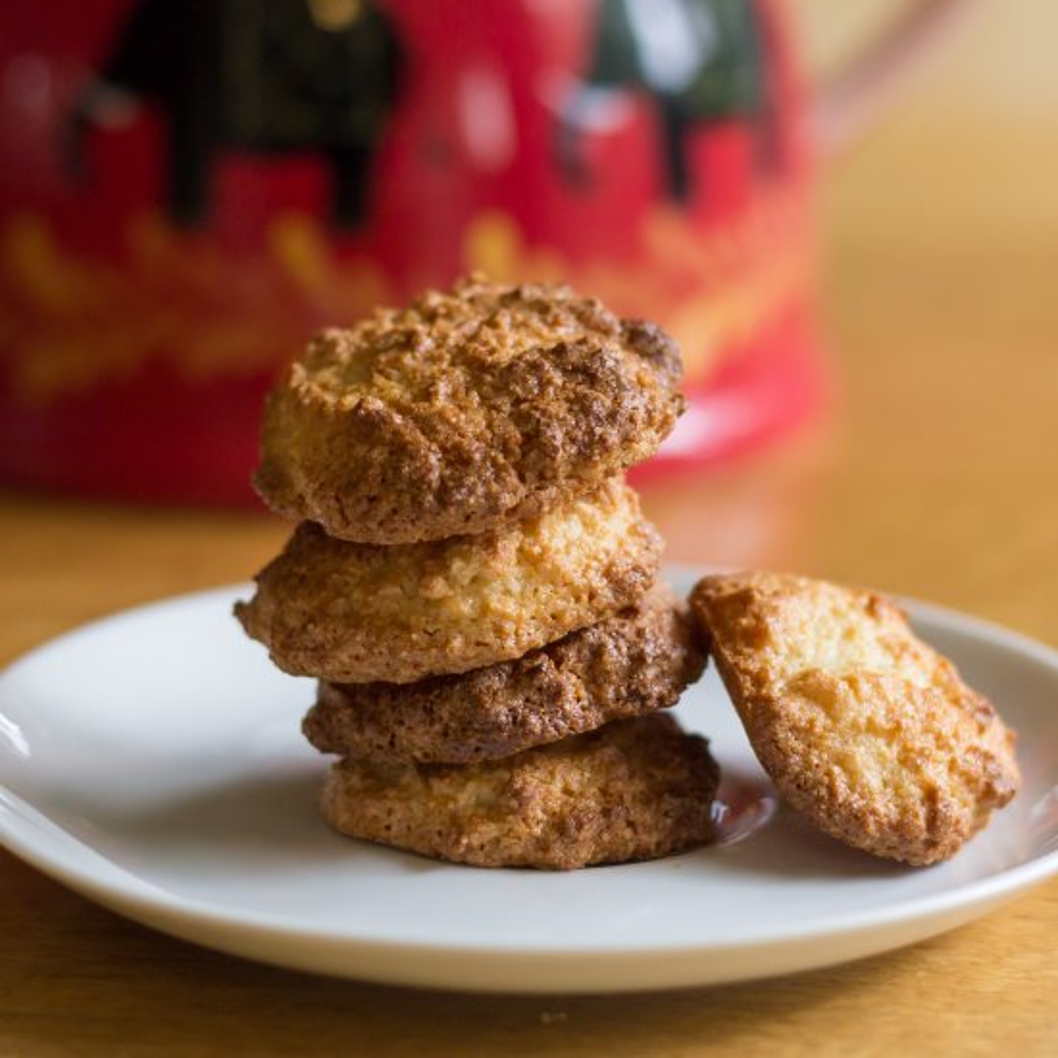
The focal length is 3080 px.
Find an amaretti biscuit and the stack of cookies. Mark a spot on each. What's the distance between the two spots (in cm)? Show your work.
Amaretti biscuit: pixel (464, 412), depth ≈ 35.0 cm
Stack of cookies: pixel (485, 583), depth ≈ 35.3 cm
Offset in the image plane ≈ 2.0 cm
Depth offset = 35.3 − 35.0 = 0.3 cm
Total distance = √(offset in the image plane² + depth offset²) = √(2.0² + 0.3²) = 2.0 cm
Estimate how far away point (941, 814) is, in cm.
35.2
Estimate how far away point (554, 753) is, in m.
0.369
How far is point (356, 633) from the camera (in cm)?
35.3
